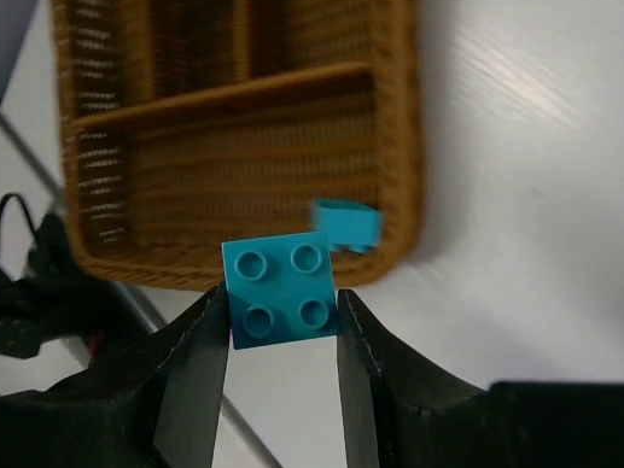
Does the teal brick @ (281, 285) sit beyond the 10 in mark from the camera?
No.
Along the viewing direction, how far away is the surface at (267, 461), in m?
0.382 m.
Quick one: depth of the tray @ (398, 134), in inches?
9.9 in.
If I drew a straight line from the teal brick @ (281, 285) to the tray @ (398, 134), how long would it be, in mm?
143 mm.
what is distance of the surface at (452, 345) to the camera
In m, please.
0.306 m.
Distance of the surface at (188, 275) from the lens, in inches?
13.1 in.
